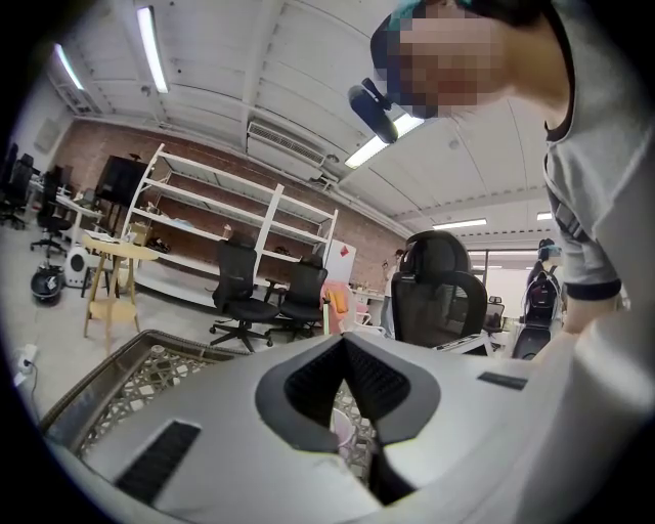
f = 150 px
Is point (357, 246) farther from the camera than point (235, 137)? Yep
Please tell me the depth of point (213, 216) as seen from the camera. Answer in m. Just the number. 1.88
What's the distance from my viewpoint to point (248, 166) in m? Just the number. 2.13
What is the depth value of point (301, 266) in m? Just the number. 1.94
camera to point (341, 247) distance pls
Answer in m. Just the number. 2.37
